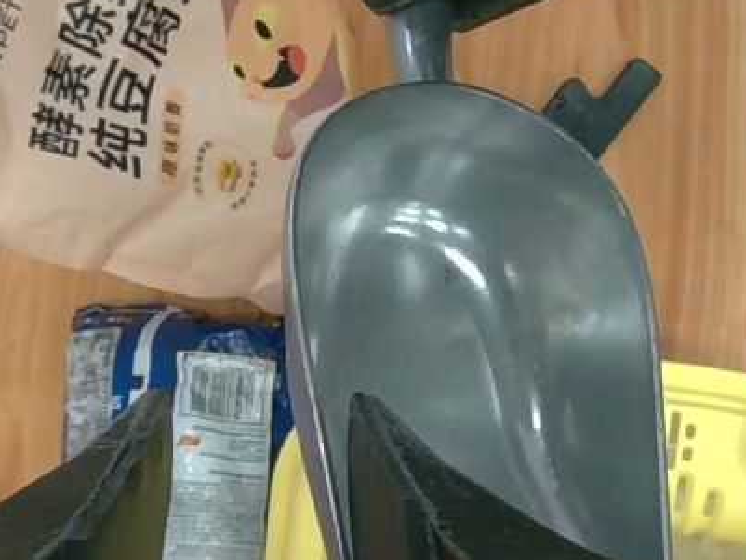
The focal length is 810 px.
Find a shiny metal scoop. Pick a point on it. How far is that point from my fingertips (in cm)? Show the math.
Where the fingertips would meet: at (258, 410), depth ≈ 14.9 cm
Shiny metal scoop: at (467, 281), depth ≈ 19.8 cm
Forward = object depth − fingertip depth = 19.8 − 14.9 = 4.9 cm
Right of the fingertips ≈ 5.1 cm
Down from the fingertips ≈ -2.6 cm
Straight-line distance = √(forward² + right² + down²) = √(4.9² + 5.1² + (-2.6)²) = 7.5 cm
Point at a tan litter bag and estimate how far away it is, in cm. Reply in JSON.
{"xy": [110, 38], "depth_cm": 37.2}
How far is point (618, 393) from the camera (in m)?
0.179
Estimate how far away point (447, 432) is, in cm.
18.8
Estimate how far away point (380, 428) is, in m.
0.126
